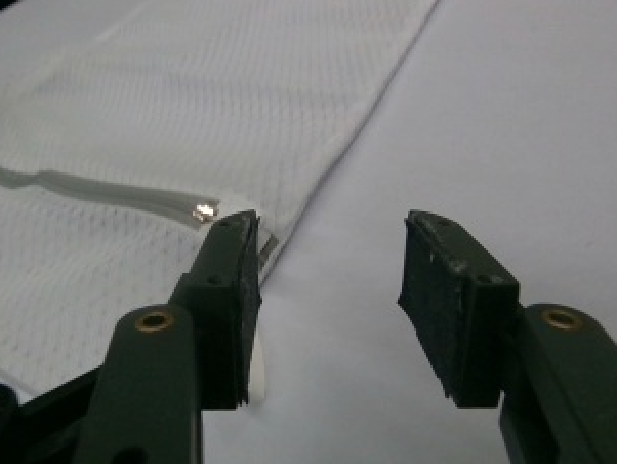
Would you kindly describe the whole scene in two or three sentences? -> Two black gripper fingers reach in from the bottom of the view, held apart over a plain white surface. On the left lies a white mesh fabric item, which looks like a bag, with a grey zipper running across it. A small shiny metal piece sits on the zipper near the left finger.
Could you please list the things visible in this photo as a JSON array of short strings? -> ["black gripper fingers", "white mesh fabric item", "grey zipper", "shiny metal zipper pull", "white surface"]
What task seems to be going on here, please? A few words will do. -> Possibly handling or unzipping a zippered mesh item.
Does the bag @ 212,101 appear closer to the camera than pixel 351,173 in this picture? True or false? -> False
The bag @ 212,101 to pixel 288,66, how far, in cm? -> 5.4
